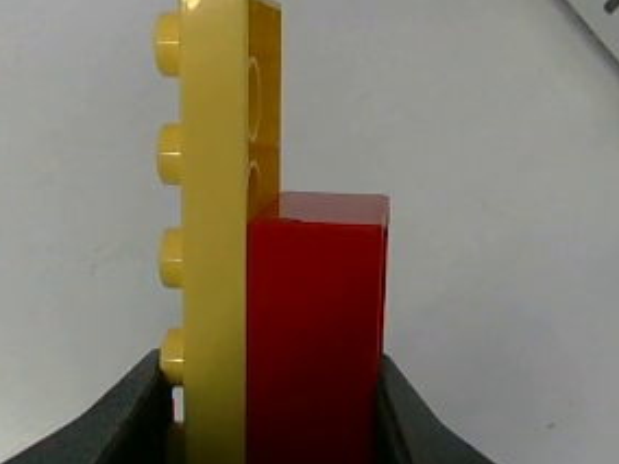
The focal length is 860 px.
Query: Which object lies further away from the lens, point x=216, y=303 or point x=452, y=197? Return JSON.
Result: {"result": "point x=452, y=197"}
Query: Of the two, point x=293, y=88 and point x=219, y=1, which is closest to the camera? Return JSON.
Result: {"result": "point x=219, y=1"}
Query: Judging from the image, how far is point x=212, y=404 from point x=585, y=247 in meters? Round it. Return JSON.
Result: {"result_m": 0.34}
Query: Checking: how far is point x=114, y=406 from my camera right now in meters? Round it. Return JSON.
Result: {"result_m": 0.11}
Query: Answer this for the image: point x=585, y=247 closer to the camera than point x=212, y=404? Return JSON.
Result: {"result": false}
